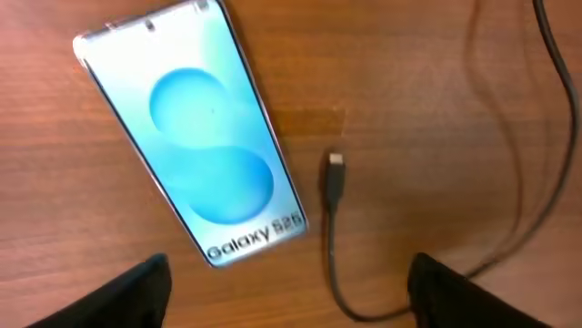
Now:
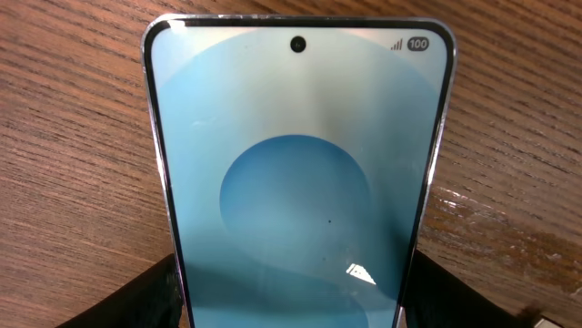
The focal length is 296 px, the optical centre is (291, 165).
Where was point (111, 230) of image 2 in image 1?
[76, 209]
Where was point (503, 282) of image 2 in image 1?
[301, 145]
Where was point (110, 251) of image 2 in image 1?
[82, 222]
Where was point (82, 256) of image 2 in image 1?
[68, 232]
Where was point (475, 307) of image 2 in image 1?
on the gripper
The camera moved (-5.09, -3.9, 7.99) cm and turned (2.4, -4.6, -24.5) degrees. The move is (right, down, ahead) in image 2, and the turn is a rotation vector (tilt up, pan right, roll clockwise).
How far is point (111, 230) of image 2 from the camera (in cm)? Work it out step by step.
Same point in image 1: (76, 209)
Lens distortion: small
Without the rotation = (76, 209) rotated by (-2.4, 4.6, 24.5) degrees = (108, 135)
Shift in y = 135 − 230 = -95 px
Pixels from centre = 135 − 165 = -30 px
Depth = (focal length × move down − pixels from centre × move ahead) / shift = (296 × (-3.9) − (-30) × 7.99) / (-95) = (-1154.4 − (-239.7)) / (-95) = -914.7 / (-95) = 9.6 cm
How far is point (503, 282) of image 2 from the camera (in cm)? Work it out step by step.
Same point in image 1: (301, 145)
Lens distortion: small
Without the rotation = (301, 145) rotated by (-2.4, 4.6, 24.5) degrees = (329, 168)
Shift in x = 329 − 503 = -174 px
Pixels from centre = 329 − 291 = 38 px
Depth = (focal length × move right − pixels from centre × move ahead) / shift = (296 × (-5.09) − 38 × 7.99) / (-174) = (-1506.64 − 303.62) / (-174) = -1810.26 / (-174) = 10.4 cm
